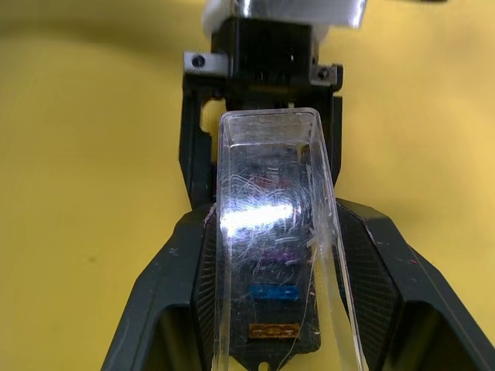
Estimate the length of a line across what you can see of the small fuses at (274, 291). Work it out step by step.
True size: about 1.4 cm
Edge pixels: (250, 291), (297, 292)
Size in the image = sqrt((297 - 250)^2 + (292 - 291)^2) = 47 px
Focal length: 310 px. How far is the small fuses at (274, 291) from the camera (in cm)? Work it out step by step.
Distance = focal length * true size / size in the image = 310 * 1.4 / 47 = 9.2 cm
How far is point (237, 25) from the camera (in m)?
0.12
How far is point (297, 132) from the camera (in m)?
0.12
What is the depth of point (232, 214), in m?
0.10
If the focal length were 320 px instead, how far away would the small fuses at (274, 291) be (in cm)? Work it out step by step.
Distance = focal length * true size / size in the image = 320 * 1.4 / 47 = 9.5 cm
